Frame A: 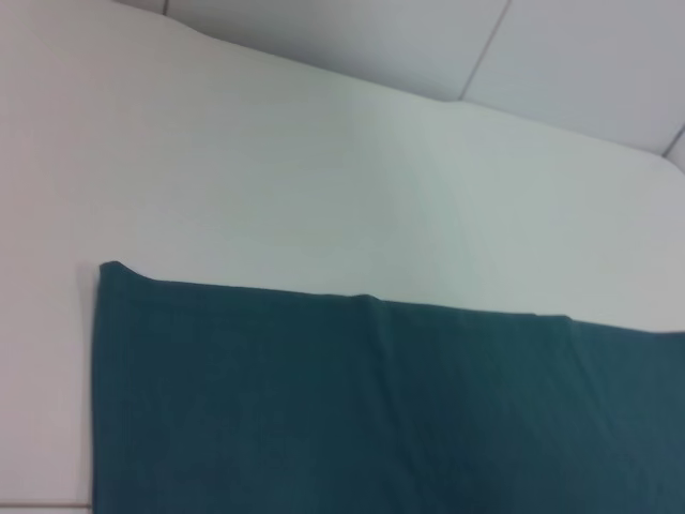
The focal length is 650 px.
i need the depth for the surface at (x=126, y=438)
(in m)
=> 0.325
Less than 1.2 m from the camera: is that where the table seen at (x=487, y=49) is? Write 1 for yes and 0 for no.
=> 1
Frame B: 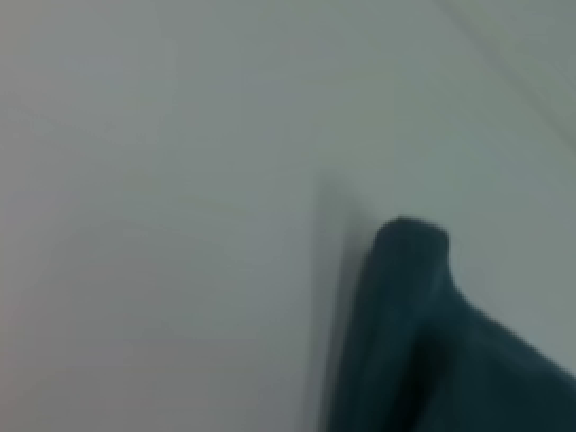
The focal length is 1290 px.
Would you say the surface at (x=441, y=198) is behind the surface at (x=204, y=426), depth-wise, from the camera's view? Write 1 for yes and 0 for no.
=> 1
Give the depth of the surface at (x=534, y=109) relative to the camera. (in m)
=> 0.349
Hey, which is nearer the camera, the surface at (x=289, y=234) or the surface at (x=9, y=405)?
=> surface at (x=9, y=405)
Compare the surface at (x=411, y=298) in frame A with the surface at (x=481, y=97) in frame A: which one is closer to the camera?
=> surface at (x=411, y=298) in frame A
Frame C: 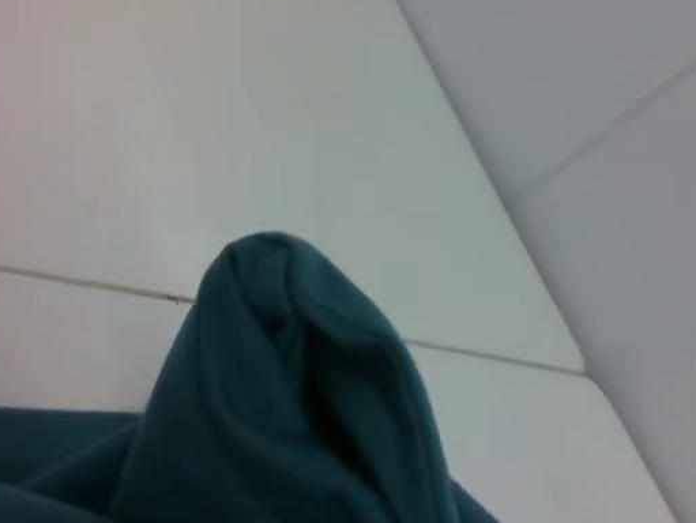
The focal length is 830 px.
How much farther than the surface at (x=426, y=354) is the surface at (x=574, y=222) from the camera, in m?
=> 0.240
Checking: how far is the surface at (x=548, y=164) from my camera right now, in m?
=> 0.794
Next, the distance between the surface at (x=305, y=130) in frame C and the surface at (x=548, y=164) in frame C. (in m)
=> 0.299
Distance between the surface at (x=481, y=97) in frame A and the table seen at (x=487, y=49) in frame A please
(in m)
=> 0.065
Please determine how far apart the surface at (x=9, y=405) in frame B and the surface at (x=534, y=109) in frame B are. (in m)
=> 0.197
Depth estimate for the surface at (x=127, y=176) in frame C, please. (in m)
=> 0.412
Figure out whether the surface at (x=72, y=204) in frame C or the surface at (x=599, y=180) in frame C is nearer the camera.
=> surface at (x=72, y=204) in frame C
